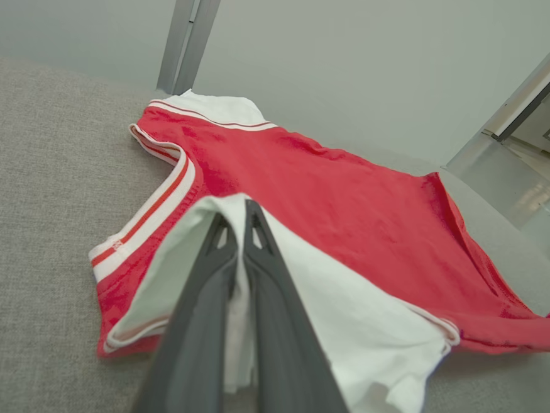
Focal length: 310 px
Which one's nearer, the spot at pixel 307,180 or the spot at pixel 445,388? The spot at pixel 445,388
Which one's nearer, the spot at pixel 100,290 or the spot at pixel 264,187? The spot at pixel 100,290
Which one's nearer, the spot at pixel 518,217 or the spot at pixel 352,11? The spot at pixel 352,11
How far is the spot at pixel 110,369 from where the picture was taken? 133 mm
